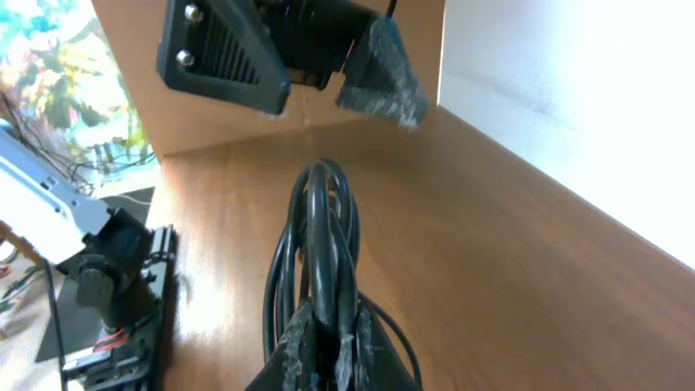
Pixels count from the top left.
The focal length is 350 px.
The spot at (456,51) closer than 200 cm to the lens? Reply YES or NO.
YES
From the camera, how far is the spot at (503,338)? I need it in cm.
44.0 cm
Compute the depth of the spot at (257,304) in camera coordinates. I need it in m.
0.505 m
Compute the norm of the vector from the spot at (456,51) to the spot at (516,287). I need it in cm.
68.4 cm
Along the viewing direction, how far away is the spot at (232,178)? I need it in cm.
80.0 cm
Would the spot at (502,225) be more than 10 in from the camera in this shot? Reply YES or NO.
YES
